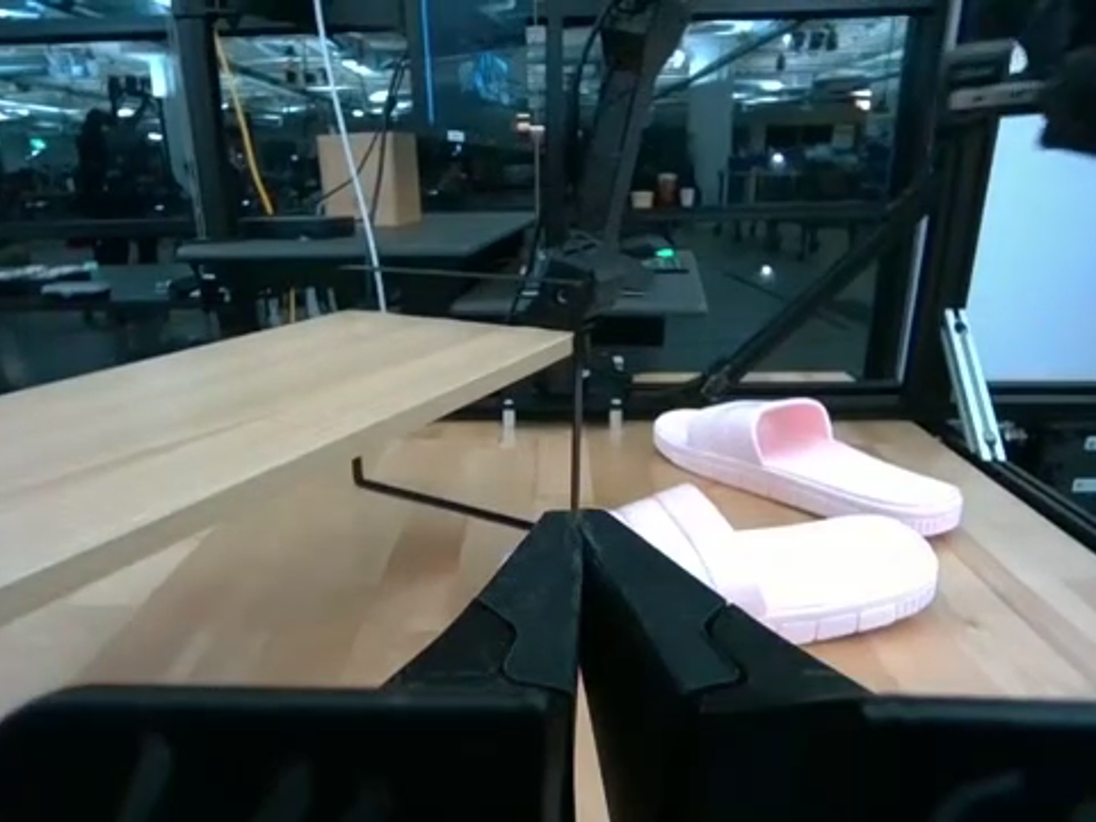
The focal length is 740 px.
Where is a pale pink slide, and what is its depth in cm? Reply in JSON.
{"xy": [759, 446], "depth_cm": 58.4}
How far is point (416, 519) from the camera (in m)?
0.56
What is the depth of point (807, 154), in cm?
281.7
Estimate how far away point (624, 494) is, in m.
0.59
